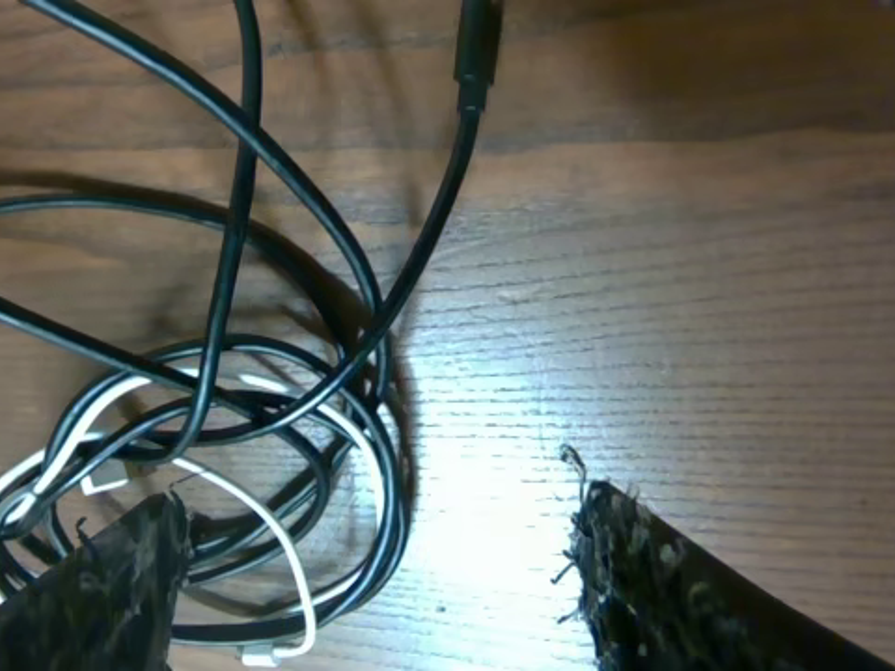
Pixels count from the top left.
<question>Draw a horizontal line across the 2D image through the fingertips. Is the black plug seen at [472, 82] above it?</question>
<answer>yes</answer>
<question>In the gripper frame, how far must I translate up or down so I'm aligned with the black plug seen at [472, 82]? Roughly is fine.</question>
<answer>up: 0.07 metres</answer>
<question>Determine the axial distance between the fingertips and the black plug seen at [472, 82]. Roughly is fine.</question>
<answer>approx. 0.09 metres</answer>
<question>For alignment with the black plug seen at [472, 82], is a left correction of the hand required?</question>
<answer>no</answer>
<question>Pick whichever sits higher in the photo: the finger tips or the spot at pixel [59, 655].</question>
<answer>the finger tips</answer>
